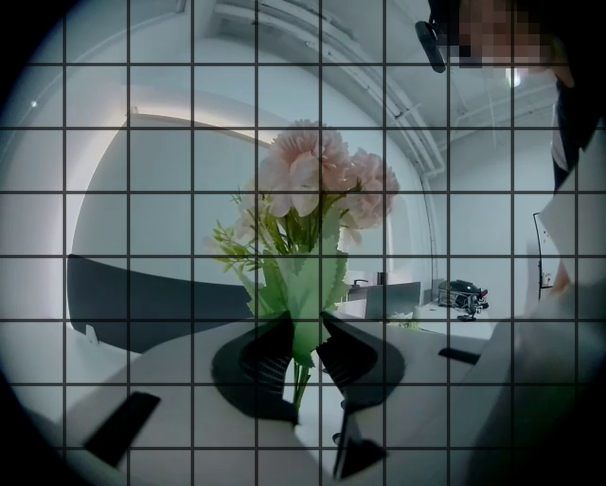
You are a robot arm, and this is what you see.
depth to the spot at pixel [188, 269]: 43.2 centimetres.
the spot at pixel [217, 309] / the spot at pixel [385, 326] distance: 40.0 centimetres.
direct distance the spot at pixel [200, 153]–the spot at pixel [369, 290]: 98.6 centimetres.
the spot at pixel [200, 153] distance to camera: 48.3 centimetres.
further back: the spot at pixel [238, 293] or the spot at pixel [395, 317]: The spot at pixel [395, 317].
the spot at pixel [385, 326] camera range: 7.2 centimetres.
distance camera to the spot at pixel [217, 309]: 32.9 centimetres.
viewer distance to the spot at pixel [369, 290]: 62.1 centimetres.
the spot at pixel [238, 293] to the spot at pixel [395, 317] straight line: 64.0 centimetres.
